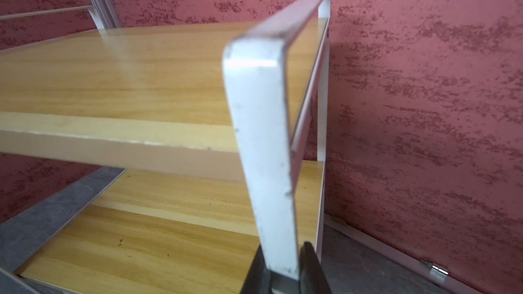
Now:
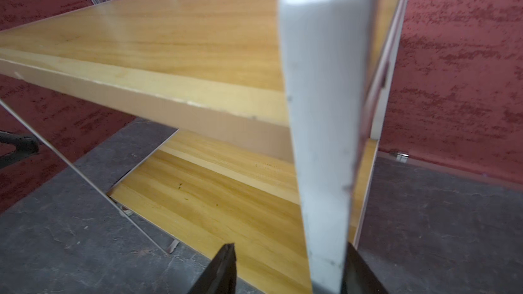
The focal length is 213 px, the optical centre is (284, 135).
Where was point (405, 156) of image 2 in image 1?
[444, 273]
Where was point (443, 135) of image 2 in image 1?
[506, 264]
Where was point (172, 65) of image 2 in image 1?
moved
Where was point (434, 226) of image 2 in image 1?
out of view
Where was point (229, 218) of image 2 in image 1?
moved
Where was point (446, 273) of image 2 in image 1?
out of view
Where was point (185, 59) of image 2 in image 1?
moved
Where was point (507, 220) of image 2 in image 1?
out of view
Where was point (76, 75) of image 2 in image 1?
moved
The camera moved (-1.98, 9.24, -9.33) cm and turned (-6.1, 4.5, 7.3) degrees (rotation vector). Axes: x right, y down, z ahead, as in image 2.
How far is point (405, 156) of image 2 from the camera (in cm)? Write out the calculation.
Same point in image 1: (444, 273)
Lens distortion: small, but non-square pixels can throw off triangulation
Depth by eye ≈ 47.1 cm
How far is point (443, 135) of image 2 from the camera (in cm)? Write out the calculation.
Same point in image 1: (506, 264)
Lens distortion: small, but non-square pixels can throw off triangulation
Depth by eye ≈ 41.4 cm
